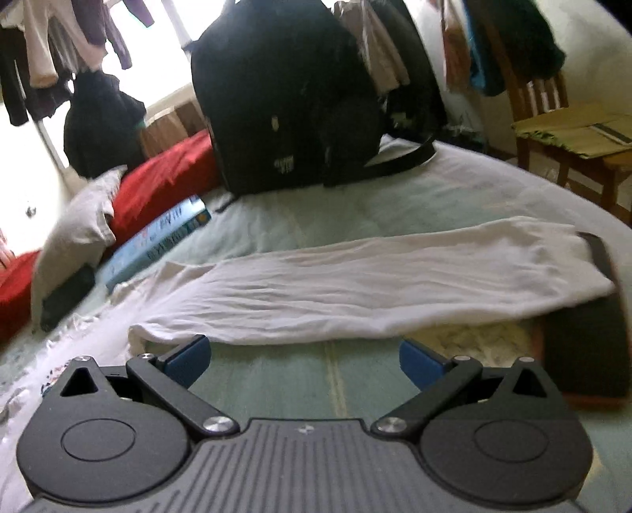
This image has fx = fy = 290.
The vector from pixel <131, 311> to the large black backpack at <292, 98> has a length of 40.2 cm.
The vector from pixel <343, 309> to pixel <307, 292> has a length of 4.3 cm.
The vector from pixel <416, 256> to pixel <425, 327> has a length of 7.8 cm.
